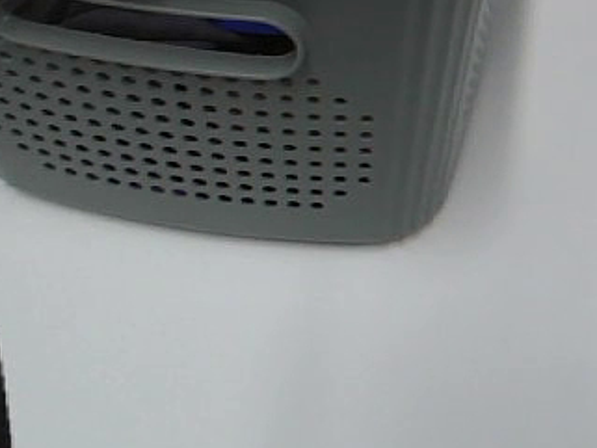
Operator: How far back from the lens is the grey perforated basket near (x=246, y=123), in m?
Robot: 0.360 m
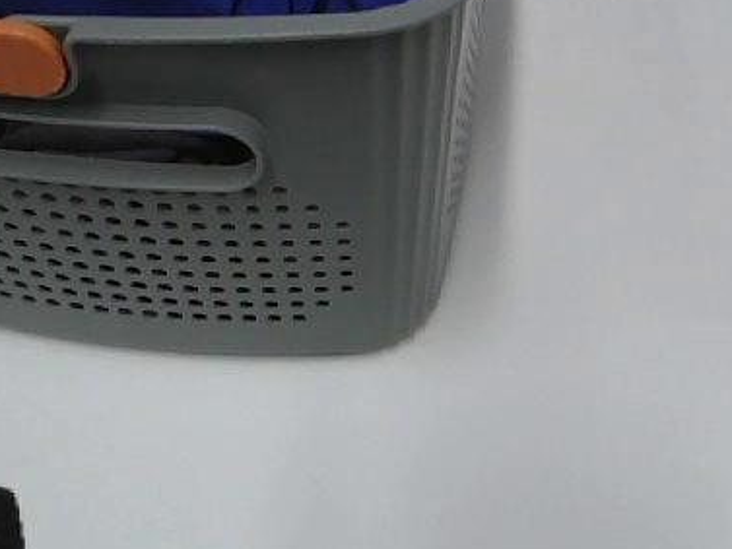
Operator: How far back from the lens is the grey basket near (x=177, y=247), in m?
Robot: 0.356 m
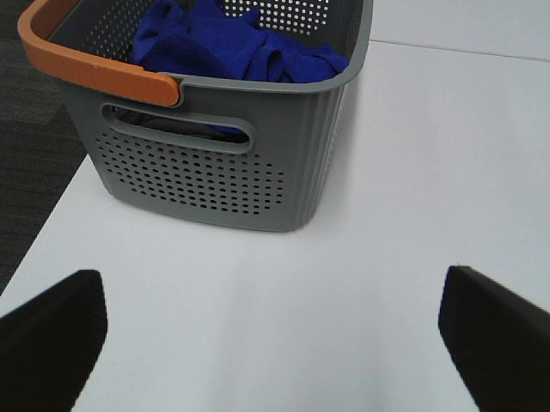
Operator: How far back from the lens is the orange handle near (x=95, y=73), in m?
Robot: 0.292 m
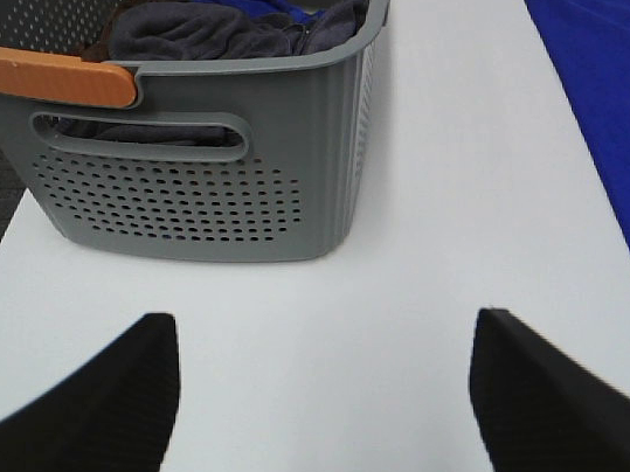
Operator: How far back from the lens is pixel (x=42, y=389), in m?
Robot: 0.380 m
